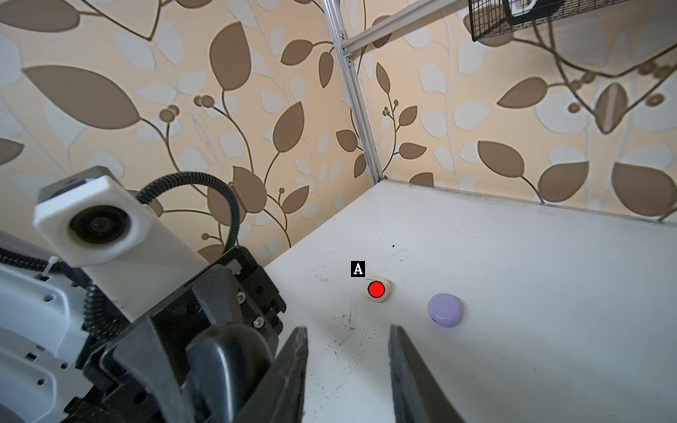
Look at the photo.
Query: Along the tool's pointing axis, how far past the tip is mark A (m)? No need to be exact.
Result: Roughly 0.26 metres
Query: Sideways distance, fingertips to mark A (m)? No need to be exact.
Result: Right: 0.06 metres
